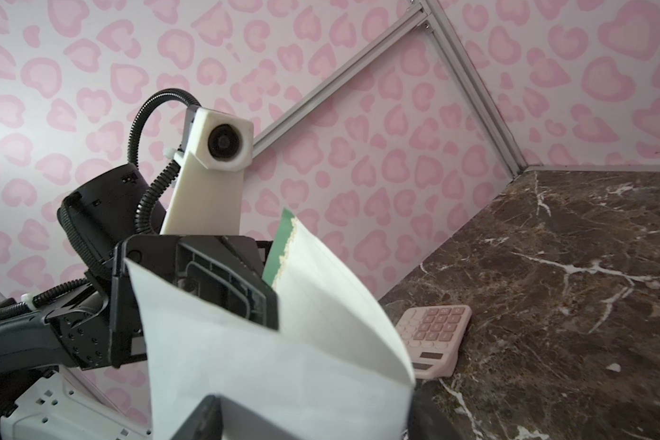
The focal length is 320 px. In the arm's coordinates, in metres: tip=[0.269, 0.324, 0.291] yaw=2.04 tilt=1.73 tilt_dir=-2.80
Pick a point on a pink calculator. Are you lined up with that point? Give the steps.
Pink calculator: at (434, 333)
Where the gripper would land, going straight down: below the picture
Offset right in the picture ≈ 0.015 m
Offset up in the picture ≈ 0.319 m
Picture right, in the arm's axes = (cos(yaw), sin(yaw)) = (cos(2.04), sin(2.04)) = (-0.452, 0.892)
Picture up, in the arm's axes = (-sin(yaw), cos(yaw)) = (-0.892, -0.452)
Move = offset right * picture right + offset up * picture up = 0.015 * (-0.452, 0.892) + 0.319 * (-0.892, -0.452) = (-0.291, -0.131) m
Target = tip + move = (0.269, 0.324) + (-0.291, -0.131) = (-0.022, 0.193) m
Distance to move = sqrt((-0.291)^2 + (-0.131)^2) = 0.319 m
Lined up (within 0.02 m)? 0.319 >= 0.02, so no
